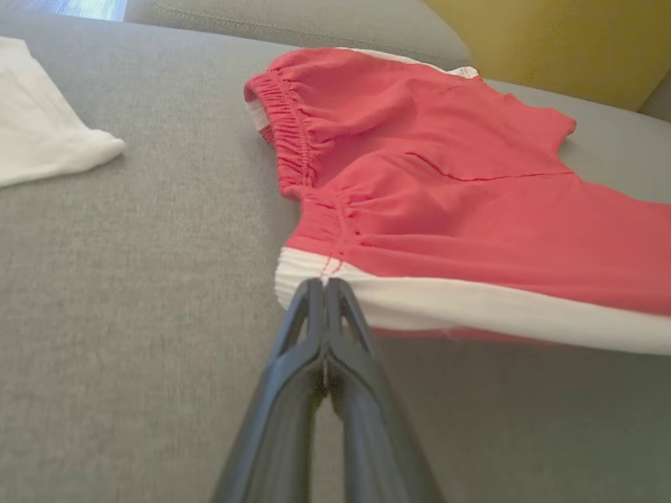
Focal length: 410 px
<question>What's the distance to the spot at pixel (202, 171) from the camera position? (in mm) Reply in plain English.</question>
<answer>Somewhere near 229 millimetres.</answer>
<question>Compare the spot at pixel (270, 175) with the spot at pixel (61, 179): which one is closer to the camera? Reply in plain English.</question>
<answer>The spot at pixel (61, 179) is nearer the lens.</answer>
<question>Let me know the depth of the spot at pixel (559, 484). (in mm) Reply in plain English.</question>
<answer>About 176 millimetres.</answer>
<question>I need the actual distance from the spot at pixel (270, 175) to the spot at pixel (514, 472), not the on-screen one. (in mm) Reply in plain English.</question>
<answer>The distance is about 191 millimetres.</answer>
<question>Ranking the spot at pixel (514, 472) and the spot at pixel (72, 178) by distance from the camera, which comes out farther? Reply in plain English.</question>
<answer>The spot at pixel (72, 178) is the more distant one.</answer>
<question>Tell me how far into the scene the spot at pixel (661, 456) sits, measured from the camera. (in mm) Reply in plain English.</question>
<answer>About 197 millimetres.</answer>
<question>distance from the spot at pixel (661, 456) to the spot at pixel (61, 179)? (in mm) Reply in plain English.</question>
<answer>About 326 millimetres, straight-line.</answer>
